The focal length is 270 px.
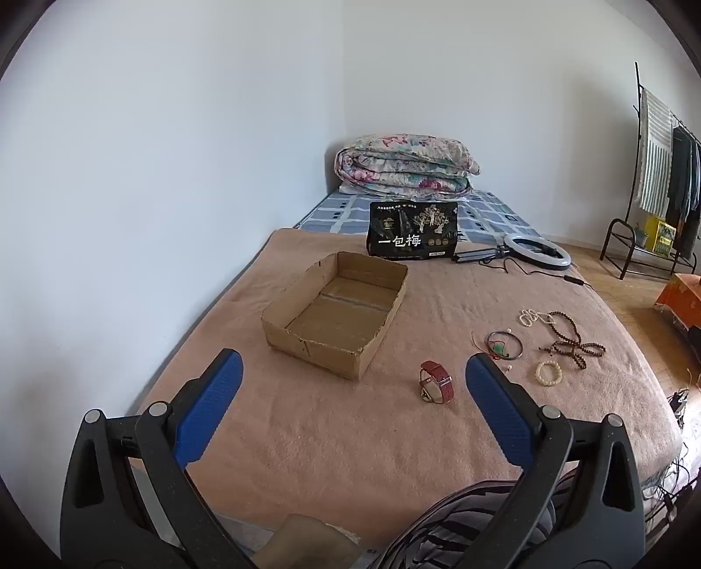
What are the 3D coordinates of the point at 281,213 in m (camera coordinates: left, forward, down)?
(0.230, 0.853, -0.205)

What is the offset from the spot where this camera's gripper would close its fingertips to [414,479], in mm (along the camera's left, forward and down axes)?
(-71, 102, 193)

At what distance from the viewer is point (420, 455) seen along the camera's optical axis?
260mm

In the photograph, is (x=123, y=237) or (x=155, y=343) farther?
(x=155, y=343)

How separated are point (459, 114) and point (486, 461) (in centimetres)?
185.3

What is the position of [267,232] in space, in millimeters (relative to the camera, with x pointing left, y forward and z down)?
(250, 774, -129)

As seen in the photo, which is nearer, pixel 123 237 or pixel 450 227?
pixel 123 237

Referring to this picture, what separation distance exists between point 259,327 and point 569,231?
2334mm

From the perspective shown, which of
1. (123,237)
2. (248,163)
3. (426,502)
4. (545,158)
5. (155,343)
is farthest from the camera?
(545,158)

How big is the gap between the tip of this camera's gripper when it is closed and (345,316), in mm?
356

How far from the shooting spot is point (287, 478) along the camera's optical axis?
0.764 ft

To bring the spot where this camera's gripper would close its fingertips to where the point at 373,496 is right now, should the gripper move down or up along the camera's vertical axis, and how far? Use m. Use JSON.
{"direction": "down", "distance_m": 0.202}

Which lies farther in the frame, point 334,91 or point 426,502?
point 334,91

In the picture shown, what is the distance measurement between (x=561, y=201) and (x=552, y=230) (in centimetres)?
24.6

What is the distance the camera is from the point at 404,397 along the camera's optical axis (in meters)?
0.338

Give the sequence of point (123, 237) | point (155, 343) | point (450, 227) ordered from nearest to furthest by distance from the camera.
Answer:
1. point (123, 237)
2. point (155, 343)
3. point (450, 227)

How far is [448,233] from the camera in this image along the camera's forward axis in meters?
0.676

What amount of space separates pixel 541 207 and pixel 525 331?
1.742m

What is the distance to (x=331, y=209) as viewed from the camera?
3.761 ft

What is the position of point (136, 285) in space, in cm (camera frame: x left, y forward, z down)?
(33.2, 32.0, 1.6)

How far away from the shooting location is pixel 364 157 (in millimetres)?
1257

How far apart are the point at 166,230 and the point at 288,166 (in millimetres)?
570

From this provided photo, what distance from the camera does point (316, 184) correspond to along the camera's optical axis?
119.3cm

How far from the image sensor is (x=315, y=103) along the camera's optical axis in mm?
1005

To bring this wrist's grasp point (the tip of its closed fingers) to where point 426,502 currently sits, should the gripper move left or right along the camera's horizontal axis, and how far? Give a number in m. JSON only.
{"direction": "right", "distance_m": 0.081}

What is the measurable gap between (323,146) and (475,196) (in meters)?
0.943

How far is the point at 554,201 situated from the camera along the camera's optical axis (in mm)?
1581
